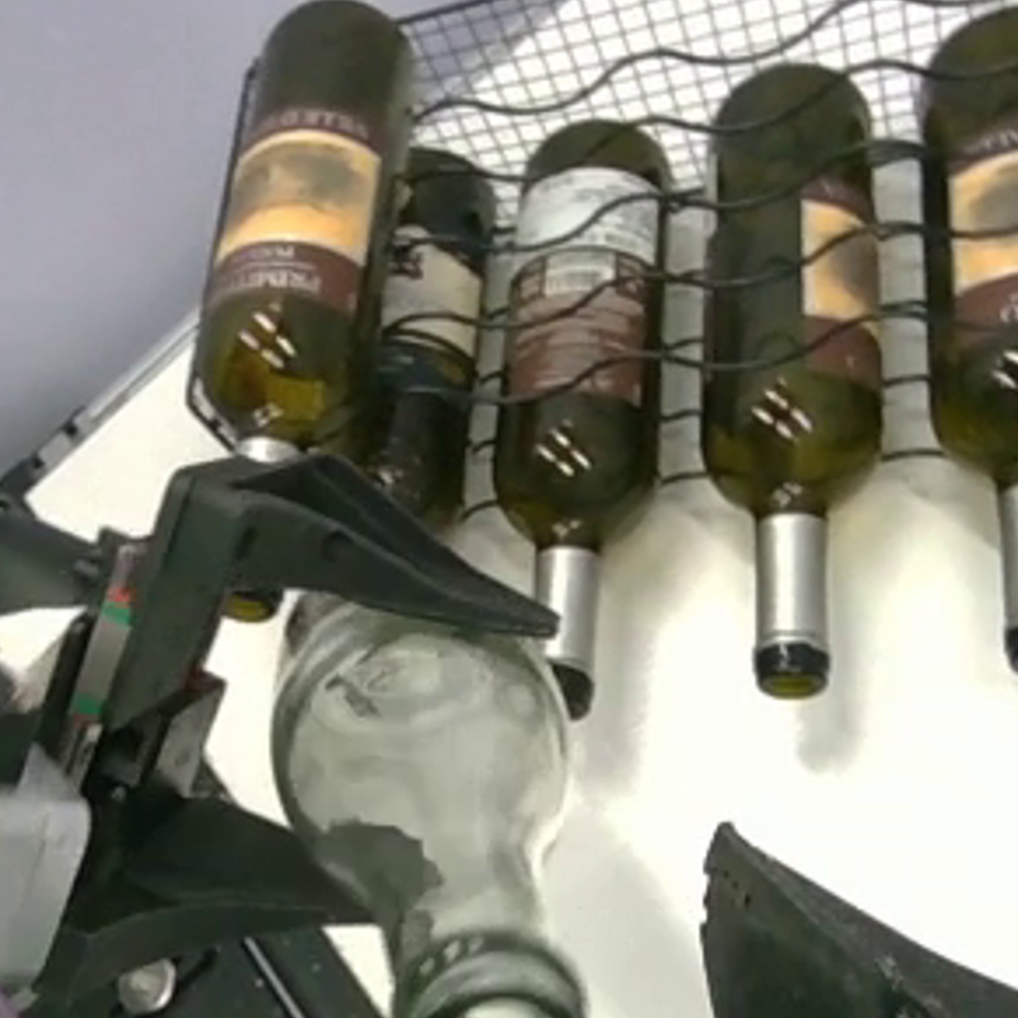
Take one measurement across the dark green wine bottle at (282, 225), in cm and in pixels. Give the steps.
Actual size ≈ 6.9 cm
Edge pixels: (222, 214), (380, 243)
Apparent size = √((380 − 222)² + (243 − 214)²) = 161 px
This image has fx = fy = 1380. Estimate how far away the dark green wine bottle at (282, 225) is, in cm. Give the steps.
Depth = focal length × actual size / apparent size = 1380 × 6.9 / 161 = 59.1 cm
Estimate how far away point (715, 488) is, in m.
0.580
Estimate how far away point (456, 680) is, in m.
0.334
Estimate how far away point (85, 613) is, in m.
0.301
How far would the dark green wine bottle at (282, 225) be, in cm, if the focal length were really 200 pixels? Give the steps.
Depth = focal length × actual size / apparent size = 200 × 6.9 / 161 = 8.6 cm
